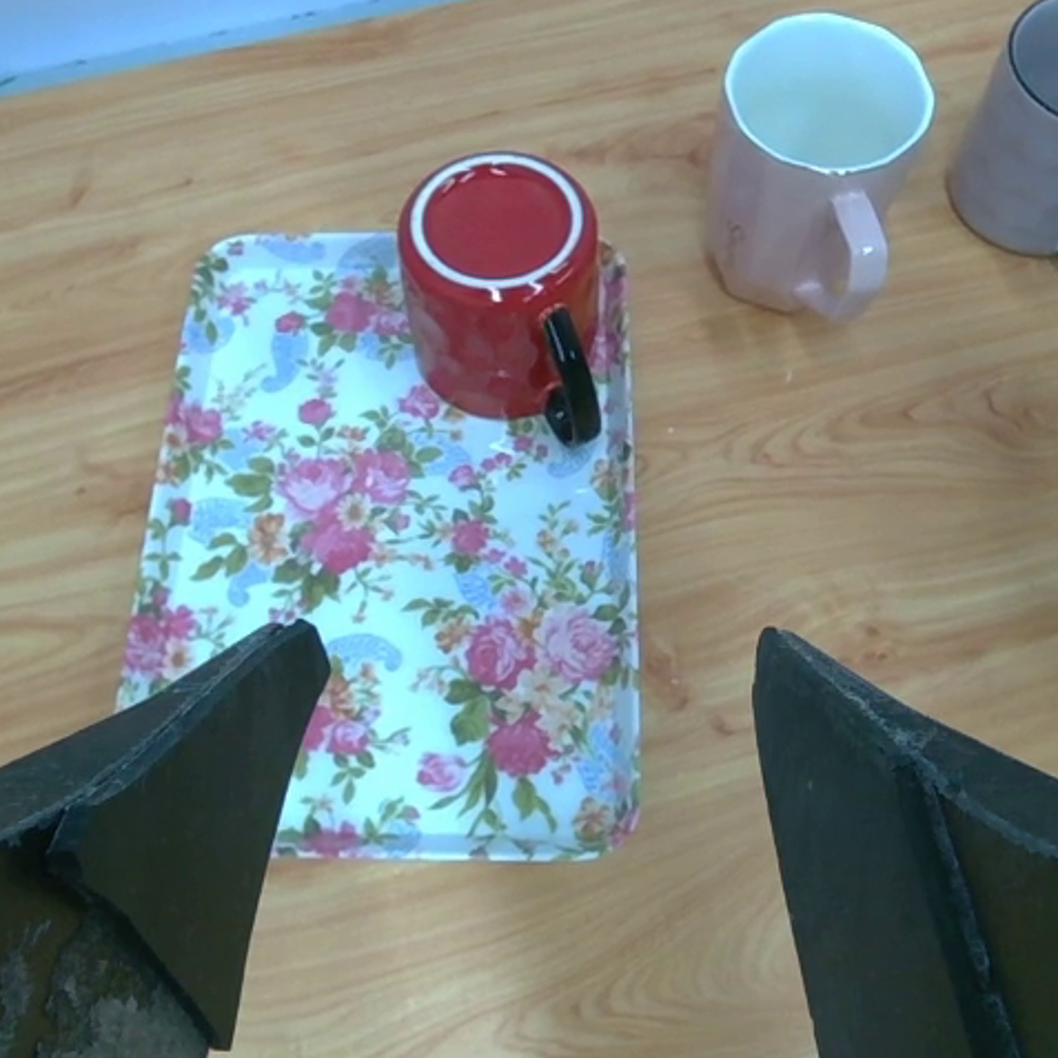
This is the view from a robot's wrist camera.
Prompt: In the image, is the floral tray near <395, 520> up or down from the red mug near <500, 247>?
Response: Down.

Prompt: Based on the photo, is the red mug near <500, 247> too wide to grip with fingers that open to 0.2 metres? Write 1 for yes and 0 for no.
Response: 0

